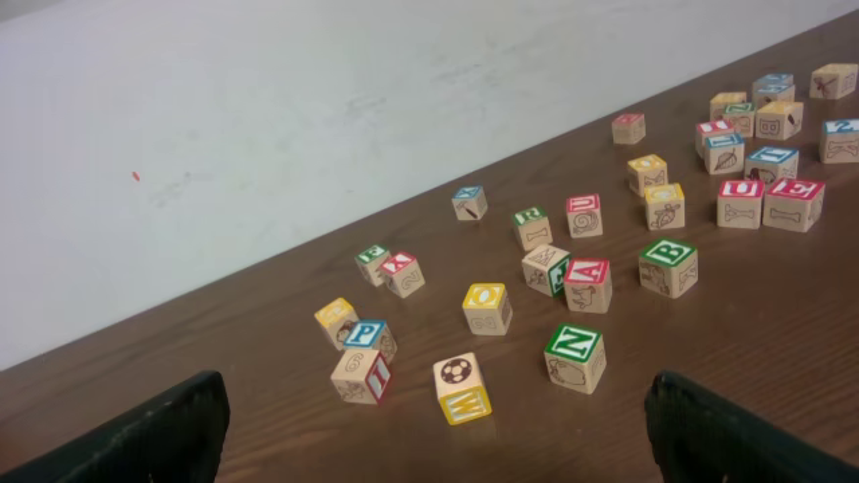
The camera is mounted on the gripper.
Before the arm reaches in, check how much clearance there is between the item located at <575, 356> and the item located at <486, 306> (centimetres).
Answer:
6
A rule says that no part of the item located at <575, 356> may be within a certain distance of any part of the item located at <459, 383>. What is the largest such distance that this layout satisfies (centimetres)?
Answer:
4
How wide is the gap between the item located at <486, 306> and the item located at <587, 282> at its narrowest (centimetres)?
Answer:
4
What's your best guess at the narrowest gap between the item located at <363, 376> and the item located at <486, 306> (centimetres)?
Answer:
7
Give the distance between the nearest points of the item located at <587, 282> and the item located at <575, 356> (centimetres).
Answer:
4
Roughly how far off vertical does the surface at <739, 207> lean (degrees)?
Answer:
1
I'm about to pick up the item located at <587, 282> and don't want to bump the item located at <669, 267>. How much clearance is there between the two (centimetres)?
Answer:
2
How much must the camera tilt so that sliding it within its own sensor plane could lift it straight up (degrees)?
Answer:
29
